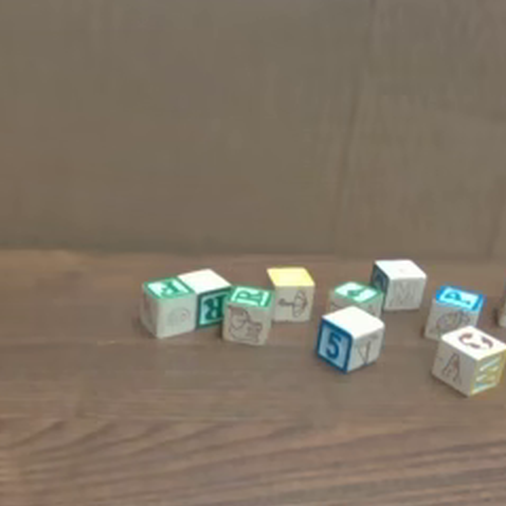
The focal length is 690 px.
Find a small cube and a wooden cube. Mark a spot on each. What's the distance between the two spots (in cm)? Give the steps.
Small cube: at (350, 337), depth ≈ 44.6 cm
Wooden cube: at (473, 352), depth ≈ 42.9 cm
Difference across the image ≈ 7.4 cm
Depth difference = 44.6 - 42.9 = 1.7 cm
Straight-line distance = √(difference across the image² + depth difference²) = √(7.4² + 1.7²) = 7.6 cm
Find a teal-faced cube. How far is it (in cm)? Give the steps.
Position in the image: (246, 322)
Opposite edges: (247, 286), (247, 344)
Size in the image = 344 - 286 = 58 px
True size ≈ 4.0 cm
Depth = focal length × true size / size in the image = 690 × 4.0 / 58 = 47.6 cm
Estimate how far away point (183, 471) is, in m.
0.370
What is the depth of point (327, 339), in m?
0.463
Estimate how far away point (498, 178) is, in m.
0.603
